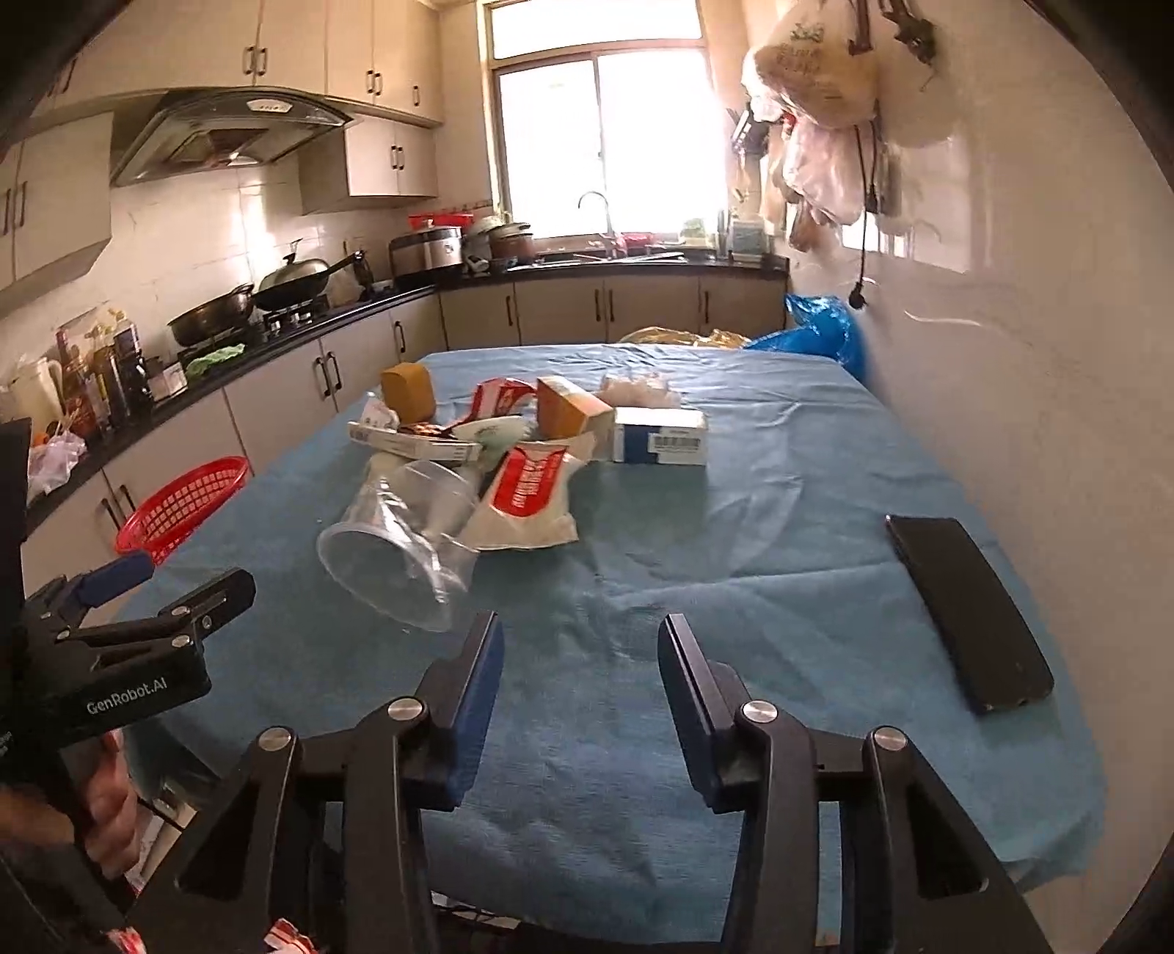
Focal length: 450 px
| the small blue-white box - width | 45 millimetres. |
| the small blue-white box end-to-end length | 75 millimetres. |
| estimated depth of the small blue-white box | 351 millimetres. |
